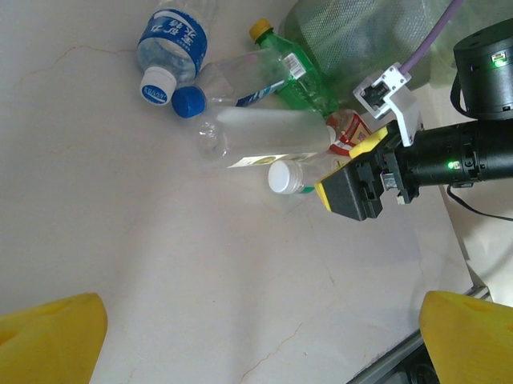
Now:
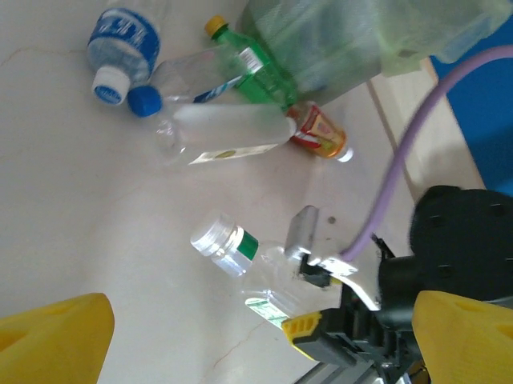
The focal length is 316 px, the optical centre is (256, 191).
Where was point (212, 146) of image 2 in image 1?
[253, 151]
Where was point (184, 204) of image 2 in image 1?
[221, 208]
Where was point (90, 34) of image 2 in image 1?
[141, 33]
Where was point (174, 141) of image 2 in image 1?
[216, 143]
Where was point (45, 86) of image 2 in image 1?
[95, 83]
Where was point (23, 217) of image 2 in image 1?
[67, 211]
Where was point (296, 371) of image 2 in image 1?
out of view
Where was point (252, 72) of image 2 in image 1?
[295, 78]
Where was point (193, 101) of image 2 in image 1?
[236, 104]
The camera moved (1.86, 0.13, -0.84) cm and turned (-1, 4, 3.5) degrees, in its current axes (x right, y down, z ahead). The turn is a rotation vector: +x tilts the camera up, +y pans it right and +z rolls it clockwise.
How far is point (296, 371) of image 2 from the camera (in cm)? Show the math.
Same point in image 1: out of view, so can't triangulate
Depth by eye ~ 37.0 cm
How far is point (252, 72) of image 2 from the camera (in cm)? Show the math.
Same point in image 1: (295, 78)
Lens distortion: small
With the camera's turn undone = (295, 78) rotated by (1, -4, -3.5) degrees = (266, 71)
Disparity in x = 266 - 252 = 14 px
Pixels from centre = 266 - 256 = 10 px
Depth = (focal length * move right - pixels from centre * move ahead) / disparity = (316 * 1.86 - 10 * (-0.84)) / 14 = (587.76 - (-8.4)) / 14 = 596.16 / 14 = 42.6 cm
